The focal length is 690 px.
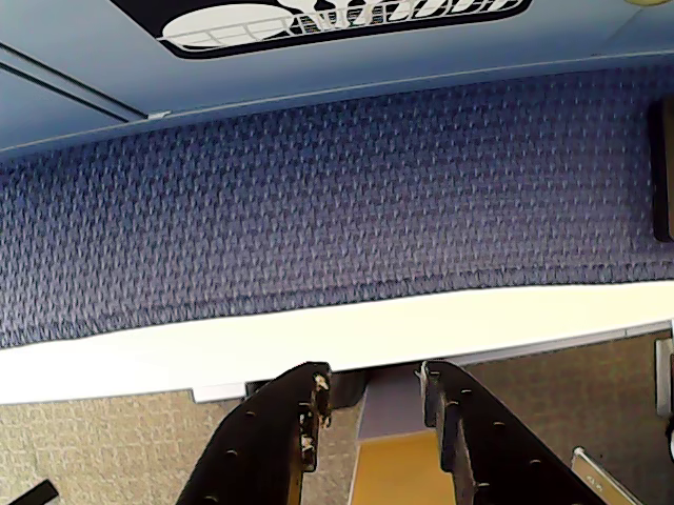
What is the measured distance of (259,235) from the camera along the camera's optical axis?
1.127 feet

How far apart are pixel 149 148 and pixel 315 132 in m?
0.09

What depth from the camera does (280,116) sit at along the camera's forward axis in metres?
0.34

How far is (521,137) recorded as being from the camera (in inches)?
13.15

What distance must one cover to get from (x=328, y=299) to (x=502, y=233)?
9.2 centimetres

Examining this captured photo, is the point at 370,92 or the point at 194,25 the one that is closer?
the point at 194,25

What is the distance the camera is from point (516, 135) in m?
0.33

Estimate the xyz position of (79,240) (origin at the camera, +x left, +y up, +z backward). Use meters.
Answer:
(0.146, 0.005, -0.350)

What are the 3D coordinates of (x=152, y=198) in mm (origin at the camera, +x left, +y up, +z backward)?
(106, 26, -345)

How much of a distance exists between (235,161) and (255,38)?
4.01 inches

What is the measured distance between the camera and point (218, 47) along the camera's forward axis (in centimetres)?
25.3

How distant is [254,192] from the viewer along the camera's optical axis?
342 millimetres

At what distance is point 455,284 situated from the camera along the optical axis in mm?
342

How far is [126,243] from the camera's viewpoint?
348 millimetres

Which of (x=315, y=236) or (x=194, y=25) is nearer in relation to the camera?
(x=194, y=25)

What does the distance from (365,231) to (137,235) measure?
0.382 feet

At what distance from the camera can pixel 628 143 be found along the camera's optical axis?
1.093 ft

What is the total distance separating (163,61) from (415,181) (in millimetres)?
134

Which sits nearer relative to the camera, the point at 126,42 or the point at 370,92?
the point at 126,42

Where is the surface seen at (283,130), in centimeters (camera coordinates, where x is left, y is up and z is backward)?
(3.8, 5.8, -33.9)

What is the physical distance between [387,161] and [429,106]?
3.4cm
